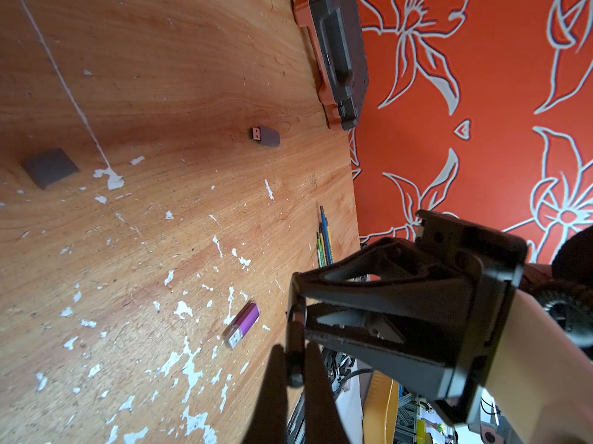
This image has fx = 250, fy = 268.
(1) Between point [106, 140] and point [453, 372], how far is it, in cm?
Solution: 24.0 centimeters.
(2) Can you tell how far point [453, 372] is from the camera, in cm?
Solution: 13.6 centimeters.
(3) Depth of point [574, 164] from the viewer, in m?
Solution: 0.513 meters.
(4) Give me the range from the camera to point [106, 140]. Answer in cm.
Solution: 15.6 centimeters.
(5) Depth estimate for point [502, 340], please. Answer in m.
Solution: 0.134 meters.
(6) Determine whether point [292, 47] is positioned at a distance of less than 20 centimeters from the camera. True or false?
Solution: False.
